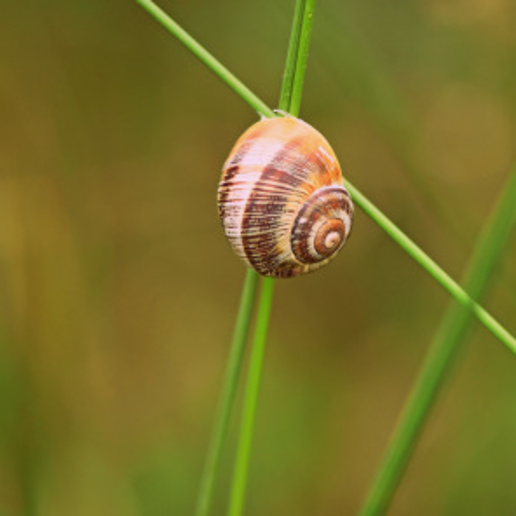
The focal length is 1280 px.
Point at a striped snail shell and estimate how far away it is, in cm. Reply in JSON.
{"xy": [285, 199], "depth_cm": 15.7}
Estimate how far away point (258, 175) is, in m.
0.15
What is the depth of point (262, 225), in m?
0.16
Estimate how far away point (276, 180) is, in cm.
15.6
